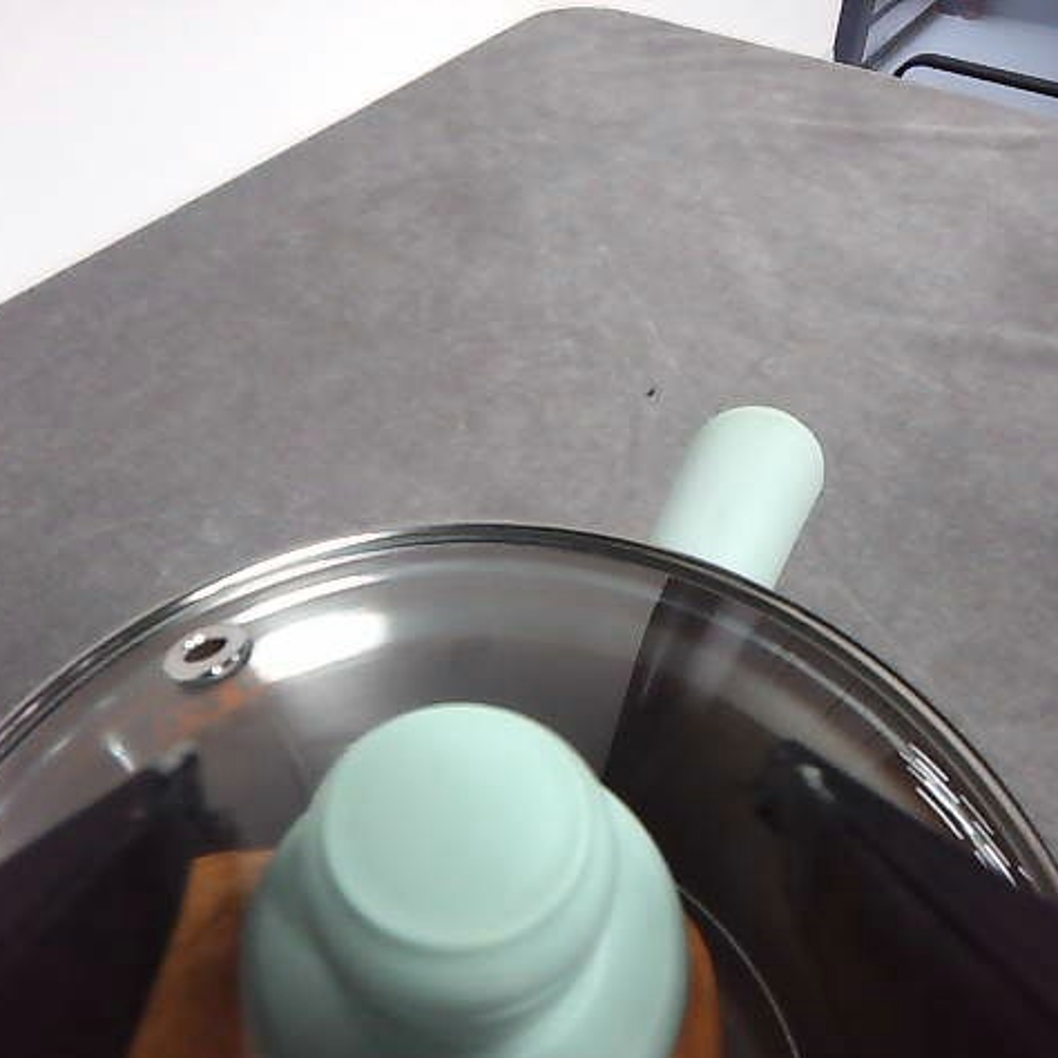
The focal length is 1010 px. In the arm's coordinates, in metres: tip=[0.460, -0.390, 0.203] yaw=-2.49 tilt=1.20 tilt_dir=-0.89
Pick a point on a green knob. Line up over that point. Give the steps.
Green knob: at (458, 893)
Where the gripper would land: (494, 780)
Gap right in the image ≈ -0.003 m
Gap up in the image ≈ -0.022 m
Image right, in the arm's axes = (cos(yaw), sin(yaw)) = (cos(-2.49), sin(-2.49)) = (-0.795, -0.606)
Image up, in the arm's axes = (-sin(yaw), cos(yaw)) = (0.606, -0.795)
Move = gap right × image right + gap up × image up = -0.003 × (-0.795, -0.606) + (-0.022) × (0.606, -0.795) = (-0.011, 0.019) m
Goal = tip + move = (0.460, -0.390) + (-0.011, 0.019) = (0.449, -0.371) m
Distance to move = √((-0.011)² + 0.019²) = 0.022 m
Lined up before moving (within 0.02 m)? 0.022 ≥ 0.02, so no
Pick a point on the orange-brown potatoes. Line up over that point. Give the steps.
Orange-brown potatoes: at (190, 969)
Where the gripper would land: (494, 780)
Gap right in the image ≈ -0.030 m
Gap up in the image ≈ -0.023 m
Image right, in the arm's axes = (cos(yaw), sin(yaw)) = (cos(-2.49), sin(-2.49)) = (-0.795, -0.606)
Image up, in the arm's axes = (-sin(yaw), cos(yaw)) = (0.606, -0.795)
Move = gap right × image right + gap up × image up = -0.030 × (-0.795, -0.606) + (-0.023) × (0.606, -0.795) = (0.010, 0.036) m
Goal = tip + move = (0.460, -0.390) + (0.010, 0.036) = (0.470, -0.354) m
Distance to move = √(0.010² + 0.036²) = 0.037 m
Lined up before moving (within 0.02 m)? 0.037 ≥ 0.02, so no
